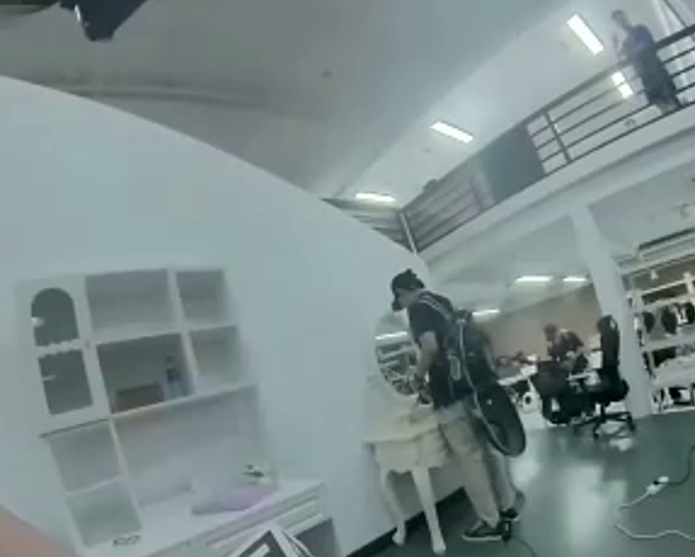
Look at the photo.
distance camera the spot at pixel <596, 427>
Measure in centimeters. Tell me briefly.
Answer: The camera is separated from the spot at pixel <596, 427> by 299.2 centimeters.
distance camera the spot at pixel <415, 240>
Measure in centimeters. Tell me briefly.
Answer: The camera is separated from the spot at pixel <415, 240> by 585.3 centimeters.
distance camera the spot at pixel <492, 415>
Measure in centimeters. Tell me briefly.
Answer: The camera is separated from the spot at pixel <492, 415> by 183.2 centimeters.
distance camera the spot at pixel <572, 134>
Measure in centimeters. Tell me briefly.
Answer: The camera is separated from the spot at pixel <572, 134> by 401.2 centimeters.
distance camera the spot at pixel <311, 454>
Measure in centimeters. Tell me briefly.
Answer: The camera is separated from the spot at pixel <311, 454> by 195.0 centimeters.
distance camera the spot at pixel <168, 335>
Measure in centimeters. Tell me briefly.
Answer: The camera is separated from the spot at pixel <168, 335> by 161.5 centimeters.
